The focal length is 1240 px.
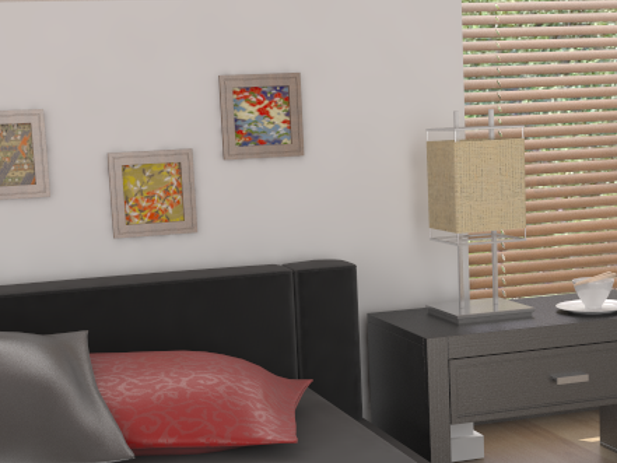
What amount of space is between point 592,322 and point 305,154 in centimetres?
80

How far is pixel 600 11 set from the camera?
11.9 feet

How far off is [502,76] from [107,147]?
4.05 ft

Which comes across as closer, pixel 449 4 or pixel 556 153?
pixel 449 4

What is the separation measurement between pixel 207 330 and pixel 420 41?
91cm

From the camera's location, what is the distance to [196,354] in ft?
8.09

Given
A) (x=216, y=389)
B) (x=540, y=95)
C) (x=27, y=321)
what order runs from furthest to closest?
(x=540, y=95) → (x=27, y=321) → (x=216, y=389)

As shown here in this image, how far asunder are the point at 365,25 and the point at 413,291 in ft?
2.22

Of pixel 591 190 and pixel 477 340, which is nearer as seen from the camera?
pixel 477 340

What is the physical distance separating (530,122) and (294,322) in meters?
1.05

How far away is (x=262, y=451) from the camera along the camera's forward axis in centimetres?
228

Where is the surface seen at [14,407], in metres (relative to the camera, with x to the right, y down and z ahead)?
(-0.51, 0.30, 2.13)

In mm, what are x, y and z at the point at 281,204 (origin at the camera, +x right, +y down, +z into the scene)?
(-65, -64, 3058)

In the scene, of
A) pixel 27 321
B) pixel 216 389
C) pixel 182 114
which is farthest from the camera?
pixel 182 114

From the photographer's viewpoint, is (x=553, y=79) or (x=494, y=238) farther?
(x=553, y=79)

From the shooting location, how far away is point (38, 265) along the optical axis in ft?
9.52

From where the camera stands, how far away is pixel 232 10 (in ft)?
9.80

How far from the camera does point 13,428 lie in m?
2.11

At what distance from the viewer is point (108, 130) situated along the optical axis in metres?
2.92

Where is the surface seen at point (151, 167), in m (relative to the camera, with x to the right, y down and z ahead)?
(-0.37, -0.15, 2.96)

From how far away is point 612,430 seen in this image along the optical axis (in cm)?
325

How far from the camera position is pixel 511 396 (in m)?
2.79

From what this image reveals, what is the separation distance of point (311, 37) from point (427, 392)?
3.02 ft
